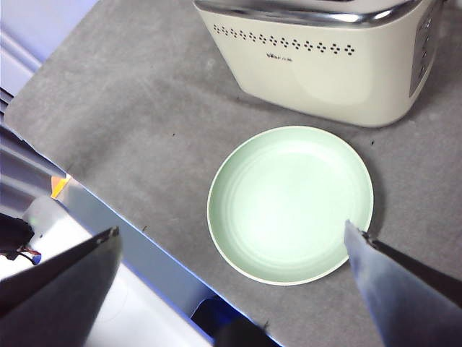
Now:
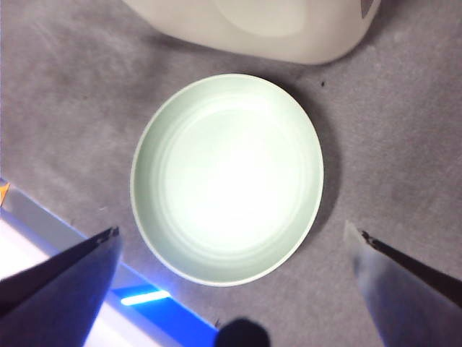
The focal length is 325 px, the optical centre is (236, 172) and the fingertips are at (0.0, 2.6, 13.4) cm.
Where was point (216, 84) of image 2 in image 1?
[287, 133]
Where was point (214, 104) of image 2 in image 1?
[282, 147]
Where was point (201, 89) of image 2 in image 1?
[275, 135]
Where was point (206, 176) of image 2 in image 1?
[269, 201]
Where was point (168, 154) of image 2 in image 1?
[240, 181]
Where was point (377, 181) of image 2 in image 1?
[415, 217]
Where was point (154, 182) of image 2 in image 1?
[226, 201]
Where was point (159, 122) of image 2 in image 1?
[236, 156]
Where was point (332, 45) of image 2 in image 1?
[385, 113]
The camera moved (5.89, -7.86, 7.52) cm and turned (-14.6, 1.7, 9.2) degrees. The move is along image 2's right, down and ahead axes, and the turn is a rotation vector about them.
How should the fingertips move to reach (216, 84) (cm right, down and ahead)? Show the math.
Same point in image 1: (287, 133)
Lens distortion: small
Corrected for the turn = (287, 133) rotated by (14.6, -1.7, -9.2) degrees = (266, 37)
Disparity in x = 266 - 216 = 50 px
Pixels from centre = 266 - 236 = 30 px
Depth = (focal length × move right - pixels from centre × move ahead) / disparity = (325 × 5.89 - 30 × 7.52) / 50 = (1914.25 - 225.6) / 50 = 1688.65 / 50 = 33.8 cm
Right of the camera = (x - centre x) × depth / focal length = (216 - 236) × 33.8 / 325 = -2.1 cm
Down from the camera = (y - centre y) × depth / focal length = (84 - 172) × 33.8 / 325 = -9.2 cm
Offset = (right, down, depth) - fingertips = (-2.1, -9.2, 33.8) - (0.0, 2.6, 13.4) = (-2.1, -11.8, 20.4) cm
Between the fingers? no
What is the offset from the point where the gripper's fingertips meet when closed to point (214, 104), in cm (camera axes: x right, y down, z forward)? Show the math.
Same point in image 1: (282, 147)
Lens distortion: small
Corrected for the turn = (282, 147) rotated by (14.6, -1.7, -9.2) degrees = (263, 54)
Disparity in y = 54 - 104 = -50 px
Pixels from centre = 54 - 172 = -118 px
Depth = (focal length × move down - pixels from centre × move ahead) / disparity = (325 × (-7.86) - (-118) × 7.52) / (-50) = (-2554.5 - (-887.36)) / (-50) = -1667.14 / (-50) = 33.3 cm
Right of the camera = (x - centre x) × depth / focal length = (214 - 236) × 33.3 / 325 = -2.3 cm
Down from the camera = (y - centre y) × depth / focal length = (104 - 172) × 33.3 / 325 = -7.0 cm
Offset = (right, down, depth) - fingertips = (-2.3, -7.0, 33.3) - (0.0, 2.6, 13.4) = (-2.3, -9.6, 19.9) cm
Between the fingers? no
